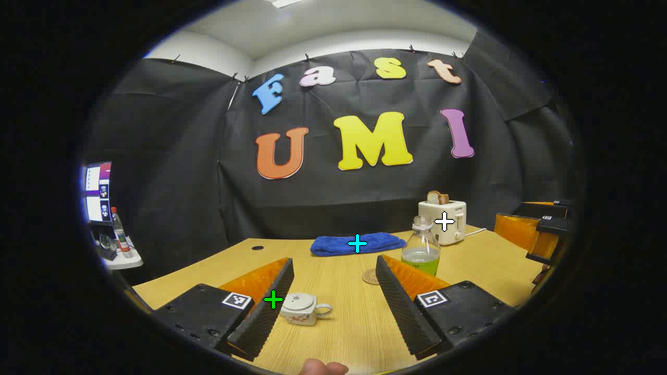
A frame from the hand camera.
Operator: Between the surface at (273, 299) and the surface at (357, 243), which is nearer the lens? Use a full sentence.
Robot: Out of the surface at (357, 243) and the surface at (273, 299), closest to the camera is the surface at (273, 299).
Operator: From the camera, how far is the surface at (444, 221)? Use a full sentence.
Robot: The estimated depth of the surface at (444, 221) from the camera is 445 mm.
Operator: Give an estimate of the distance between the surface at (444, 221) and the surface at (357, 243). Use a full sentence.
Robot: Taking depth into account, the surface at (444, 221) and the surface at (357, 243) are 317 mm apart.
